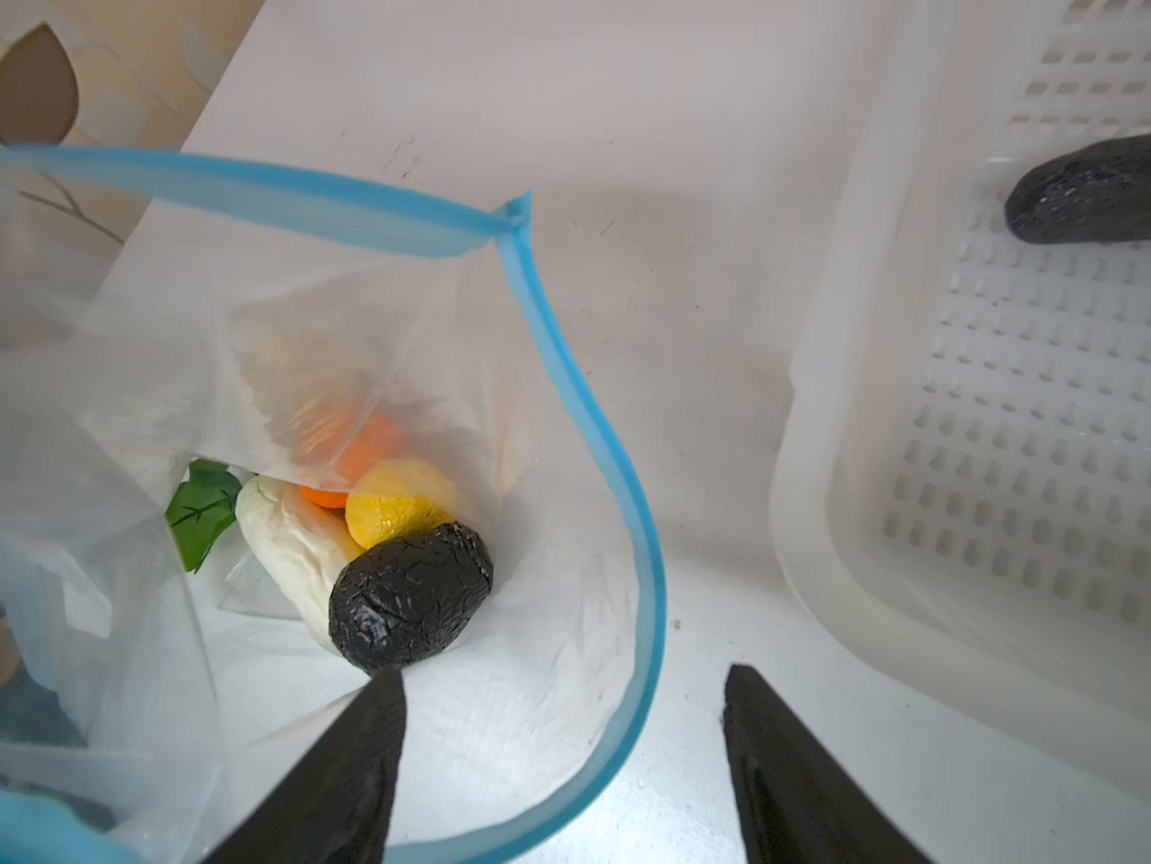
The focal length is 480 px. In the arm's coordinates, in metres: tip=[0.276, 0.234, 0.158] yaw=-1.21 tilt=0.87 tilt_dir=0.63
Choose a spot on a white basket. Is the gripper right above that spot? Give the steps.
White basket: at (1004, 481)
Where the gripper would land: (656, 648)
Gap right in the image ~ 0.149 m
Gap up in the image ~ 0.061 m
Image right, in the arm's axes = (cos(yaw), sin(yaw)) = (cos(-1.21), sin(-1.21)) = (0.353, -0.936)
Image up, in the arm's axes = (-sin(yaw), cos(yaw)) = (0.936, 0.353)
Move = gap right * image right + gap up * image up = 0.149 * (0.353, -0.936) + 0.061 * (0.936, 0.353) = (0.110, -0.118) m
Goal = tip + move = (0.276, 0.234) + (0.110, -0.118) = (0.386, 0.116) m
Length of the move = sqrt(0.110**2 + (-0.118)**2) = 0.161 m
Lined up (within 0.02 m)? 0.161 >= 0.02, so no
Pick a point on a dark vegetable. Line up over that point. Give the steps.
Dark vegetable: at (1110, 193)
Where the gripper would land: (656, 648)
Gap right in the image ~ 0.197 m
Gap up in the image ~ 0.159 m
Image right, in the arm's axes = (cos(yaw), sin(yaw)) = (cos(-1.21), sin(-1.21)) = (0.353, -0.936)
Image up, in the arm's axes = (-sin(yaw), cos(yaw)) = (0.936, 0.353)
Move = gap right * image right + gap up * image up = 0.197 * (0.353, -0.936) + 0.159 * (0.936, 0.353) = (0.218, -0.128) m
Goal = tip + move = (0.276, 0.234) + (0.218, -0.128) = (0.494, 0.106) m
Length of the move = sqrt(0.218**2 + (-0.128)**2) = 0.253 m
Lined up before moving (within 0.02 m)? 0.253 >= 0.02, so no
